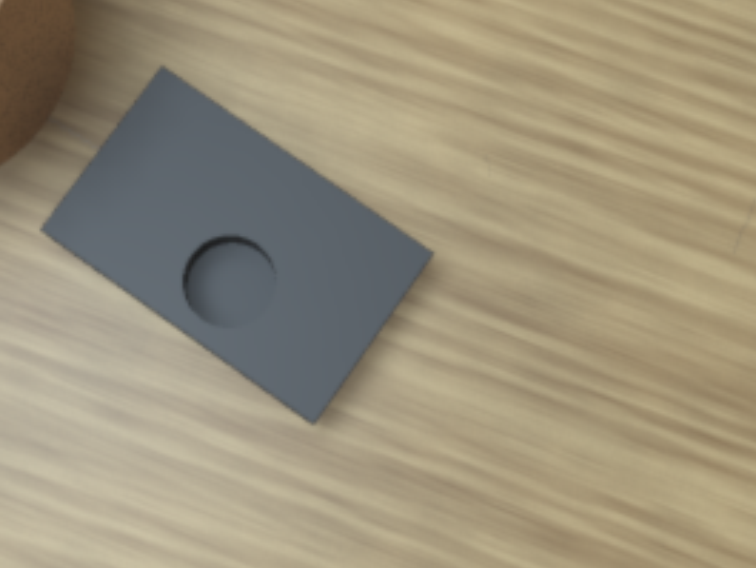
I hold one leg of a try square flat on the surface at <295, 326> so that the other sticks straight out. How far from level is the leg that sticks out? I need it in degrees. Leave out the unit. 90
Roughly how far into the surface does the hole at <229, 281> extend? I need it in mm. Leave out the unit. 12
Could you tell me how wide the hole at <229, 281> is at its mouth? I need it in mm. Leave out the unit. 23
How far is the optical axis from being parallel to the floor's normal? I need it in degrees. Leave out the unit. 9
